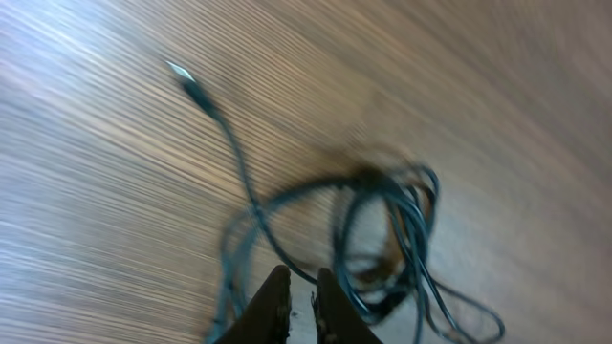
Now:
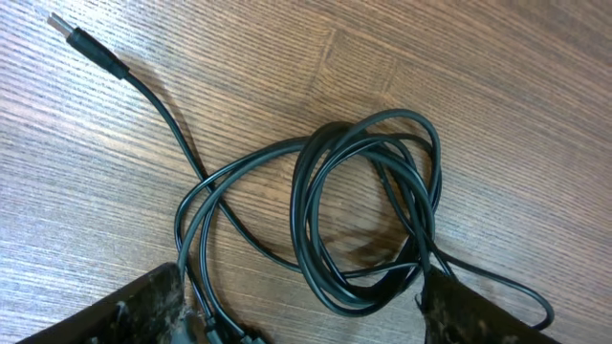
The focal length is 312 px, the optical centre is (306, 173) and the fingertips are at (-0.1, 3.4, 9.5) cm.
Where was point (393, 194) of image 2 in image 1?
[399, 228]
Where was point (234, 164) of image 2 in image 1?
[281, 193]
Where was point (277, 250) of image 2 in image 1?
[302, 266]
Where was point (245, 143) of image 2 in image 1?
[288, 174]
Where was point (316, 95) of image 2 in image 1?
[352, 142]
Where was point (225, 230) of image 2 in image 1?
[263, 247]
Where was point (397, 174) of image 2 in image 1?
[404, 212]
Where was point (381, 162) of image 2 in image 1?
[397, 204]
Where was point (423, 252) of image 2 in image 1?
[418, 277]
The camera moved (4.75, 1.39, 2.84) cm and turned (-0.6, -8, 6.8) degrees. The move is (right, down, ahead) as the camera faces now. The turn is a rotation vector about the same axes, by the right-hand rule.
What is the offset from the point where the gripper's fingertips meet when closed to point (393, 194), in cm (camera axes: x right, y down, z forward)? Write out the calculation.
Match in image 1: (399, 228)
Lens distortion: small
With the camera's turn undone = (399, 228) rotated by (0.6, 8, -6.8) degrees = (455, 213)
Parallax in x = 455 - 393 = 62 px
Pixels from centre = 455 - 306 = 149 px
Depth = (focal length × move right - pixels from centre × move ahead) / parallax = (312 × 4.75 - 149 × 2.84) / 62 = (1482 - 423.16) / 62 = 1058.84 / 62 = 17.1 cm
Right of the camera = (x - centre x) × depth / focal length = (393 - 306) × 17.1 / 312 = 4.8 cm
Down from the camera = (y - centre y) × depth / focal length = (194 - 173) × 17.1 / 312 = 1.2 cm
Offset = (right, down, depth) - fingertips = (4.8, 1.2, 17.1) - (-0.1, 3.4, 9.5) = (4.9, -2.2, 7.6) cm
Is that point where the fingertips would close? no
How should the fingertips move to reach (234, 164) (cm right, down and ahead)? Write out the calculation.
Match in image 1: (281, 193)
Lens distortion: small
With the camera's turn undone = (281, 193) rotated by (0.6, 8, -6.8) degrees = (327, 190)
Parallax in x = 327 - 234 = 93 px
Pixels from centre = 327 - 306 = 21 px
Depth = (focal length × move right - pixels from centre × move ahead) / parallax = (312 × 4.75 - 21 × 2.84) / 93 = (1482 - 59.64) / 93 = 1422.36 / 93 = 15.3 cm
Right of the camera = (x - centre x) × depth / focal length = (234 - 306) × 15.3 / 312 = -3.5 cm
Down from the camera = (y - centre y) × depth / focal length = (164 - 173) × 15.3 / 312 = -0.4 cm
Offset = (right, down, depth) - fingertips = (-3.5, -0.4, 15.3) - (-0.1, 3.4, 9.5) = (-3.4, -3.8, 5.8) cm
Is that point where the fingertips would close? no
